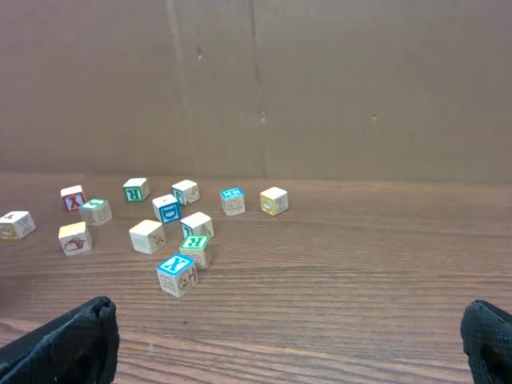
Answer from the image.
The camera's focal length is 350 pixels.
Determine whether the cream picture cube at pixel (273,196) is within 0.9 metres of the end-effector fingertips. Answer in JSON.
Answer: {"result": true}
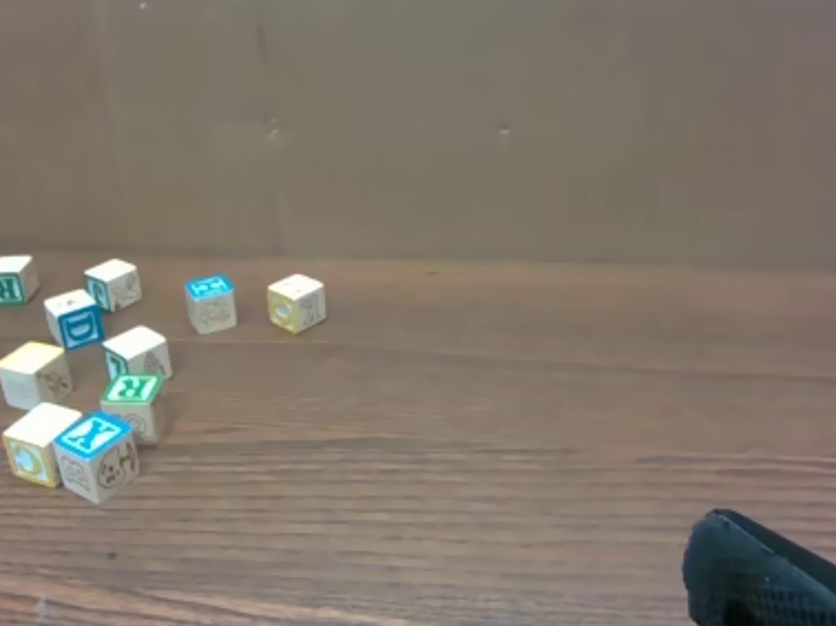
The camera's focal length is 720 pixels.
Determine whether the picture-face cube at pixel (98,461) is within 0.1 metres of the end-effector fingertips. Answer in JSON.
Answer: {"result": false}
